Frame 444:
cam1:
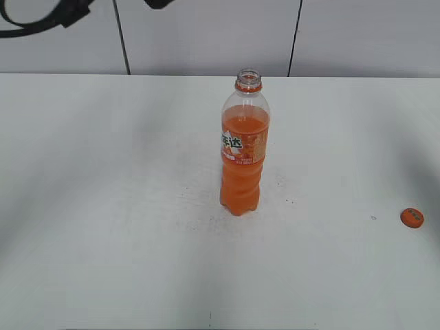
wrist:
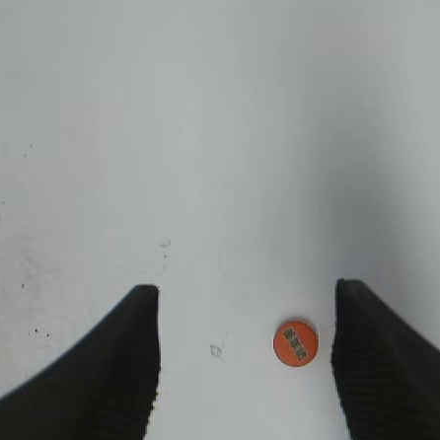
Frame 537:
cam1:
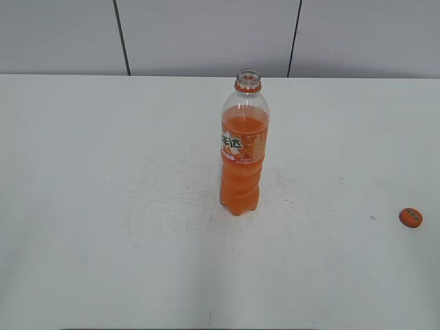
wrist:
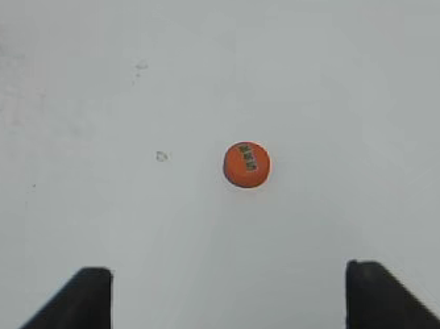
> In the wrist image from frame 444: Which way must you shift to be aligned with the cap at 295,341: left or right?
The answer is right.
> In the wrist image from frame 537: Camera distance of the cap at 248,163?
The cap at 248,163 sits about 16 inches away.
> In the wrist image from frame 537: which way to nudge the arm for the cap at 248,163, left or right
It's right for the cap at 248,163.
